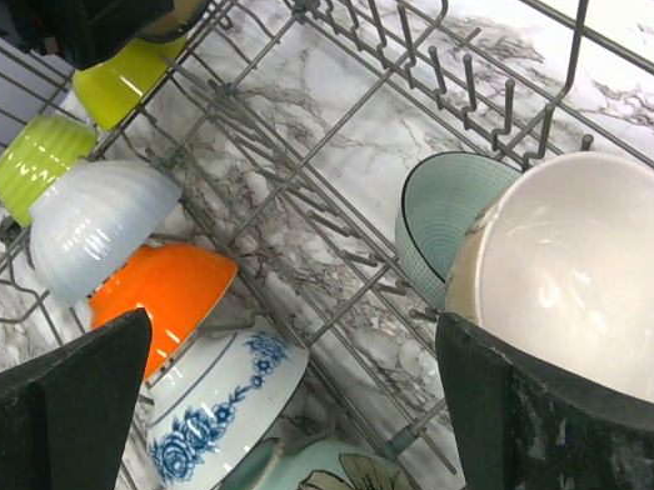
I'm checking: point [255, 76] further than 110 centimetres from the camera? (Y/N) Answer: N
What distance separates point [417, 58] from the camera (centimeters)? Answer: It's about 42 centimetres away.
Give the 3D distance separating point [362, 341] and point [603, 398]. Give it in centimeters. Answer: Estimated: 29 centimetres.
